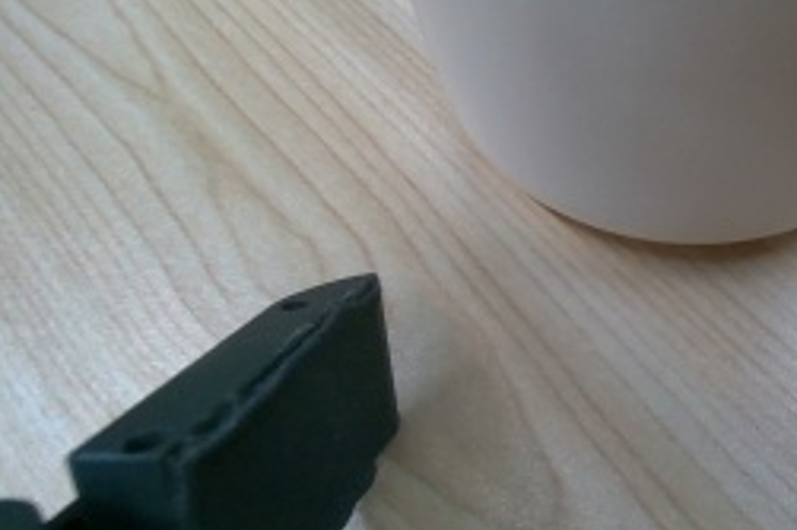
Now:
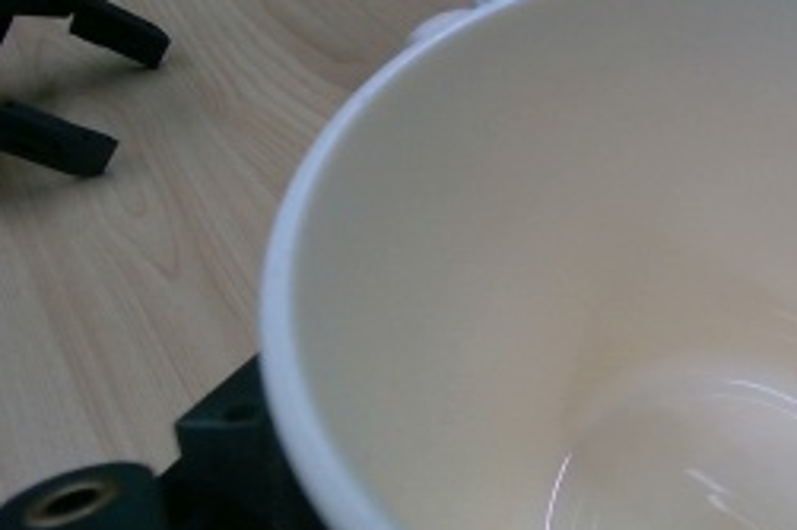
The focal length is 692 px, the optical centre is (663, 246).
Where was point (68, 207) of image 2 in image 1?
out of view
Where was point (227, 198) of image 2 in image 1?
out of view
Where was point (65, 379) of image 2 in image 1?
out of view
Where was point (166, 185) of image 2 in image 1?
out of view
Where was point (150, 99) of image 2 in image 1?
out of view
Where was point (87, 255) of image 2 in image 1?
out of view
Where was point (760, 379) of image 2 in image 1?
out of view
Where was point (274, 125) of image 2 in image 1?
out of view
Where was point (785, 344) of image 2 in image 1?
out of view
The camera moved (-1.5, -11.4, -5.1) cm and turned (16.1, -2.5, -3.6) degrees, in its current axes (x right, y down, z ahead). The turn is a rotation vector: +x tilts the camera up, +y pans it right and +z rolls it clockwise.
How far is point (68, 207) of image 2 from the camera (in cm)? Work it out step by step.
In image 1: out of view, so can't triangulate
Depth by eye ≈ 30.5 cm
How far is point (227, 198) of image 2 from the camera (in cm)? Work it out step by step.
In image 1: out of view, so can't triangulate
Depth by eye ≈ 30.8 cm
